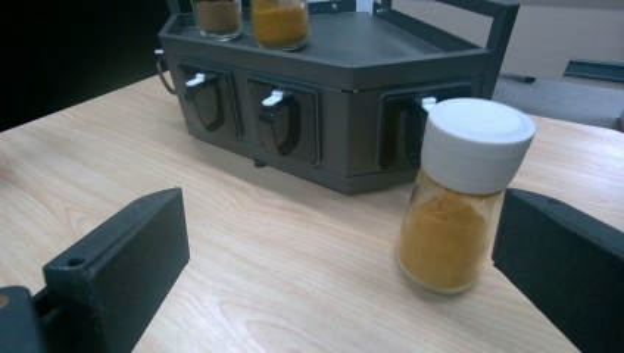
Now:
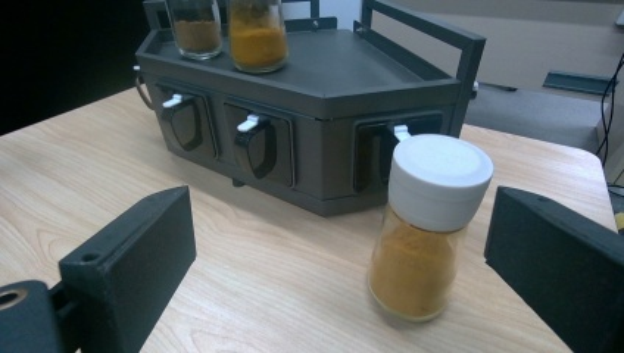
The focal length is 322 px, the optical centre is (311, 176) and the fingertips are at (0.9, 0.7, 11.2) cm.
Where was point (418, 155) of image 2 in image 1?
[454, 116]
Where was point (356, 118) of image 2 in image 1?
[384, 90]
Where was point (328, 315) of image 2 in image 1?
[357, 288]
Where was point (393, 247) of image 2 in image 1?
[425, 216]
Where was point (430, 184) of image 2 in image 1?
[469, 141]
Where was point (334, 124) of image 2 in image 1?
[361, 96]
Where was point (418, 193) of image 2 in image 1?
[456, 152]
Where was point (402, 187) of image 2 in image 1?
[438, 147]
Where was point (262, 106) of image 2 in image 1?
[287, 81]
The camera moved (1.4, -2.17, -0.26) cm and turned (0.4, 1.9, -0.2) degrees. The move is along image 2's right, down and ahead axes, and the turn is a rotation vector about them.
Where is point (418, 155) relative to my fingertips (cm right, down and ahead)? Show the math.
In image 1: (454, 116)
Lens distortion: small
Corrected for the turn = (454, 116) rotated by (-0.4, -1.9, 0.2) degrees = (441, 120)
Shift in y = 120 - 155 = -35 px
Pixels from centre = 120 - 176 = -56 px
Depth = (focal length × move down - pixels from centre × move ahead) / shift = (322 × (-2.17) - (-56) × (-0.26)) / (-35) = (-698.74 - 14.56) / (-35) = -713.3 / (-35) = 20.4 cm
Right of the camera = (x - centre x) × depth / focal length = (418 - 311) × 20.4 / 322 = 6.8 cm
Down from the camera = (y - centre y) × depth / focal length = (155 - 176) × 20.4 / 322 = -1.3 cm
From the fingertips = (right, down, depth) - fingertips = (6.8, -1.3, 20.4) - (0.9, 0.7, 11.2) = (5.9, -2.0, 9.2) cm
Between the fingers? no
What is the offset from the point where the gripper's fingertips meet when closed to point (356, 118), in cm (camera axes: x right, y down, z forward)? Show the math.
In image 1: (384, 90)
Lens distortion: small
Corrected for the turn = (384, 90) rotated by (-0.4, -1.9, 0.2) degrees = (373, 93)
Shift in y = 93 - 118 = -25 px
Pixels from centre = 93 - 176 = -83 px
Depth = (focal length × move down - pixels from centre × move ahead) / shift = (322 × (-2.17) - (-83) × (-0.26)) / (-25) = (-698.74 - 21.58) / (-25) = -720.32 / (-25) = 28.8 cm
Right of the camera = (x - centre x) × depth / focal length = (356 - 311) × 28.8 / 322 = 4.0 cm
Down from the camera = (y - centre y) × depth / focal length = (118 - 176) × 28.8 / 322 = -5.2 cm
From the fingertips = (right, down, depth) - fingertips = (4.0, -5.2, 28.8) - (0.9, 0.7, 11.2) = (3.1, -5.9, 17.6) cm
Between the fingers? no
